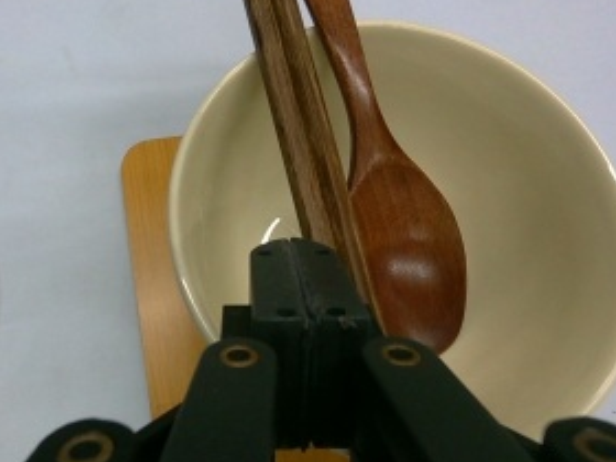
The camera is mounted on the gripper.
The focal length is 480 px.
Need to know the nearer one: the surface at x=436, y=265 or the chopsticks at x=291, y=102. the chopsticks at x=291, y=102
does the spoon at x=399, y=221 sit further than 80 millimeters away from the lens yes
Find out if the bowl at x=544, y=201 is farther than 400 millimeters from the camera no
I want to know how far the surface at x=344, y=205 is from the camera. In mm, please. approximately 109 millimeters
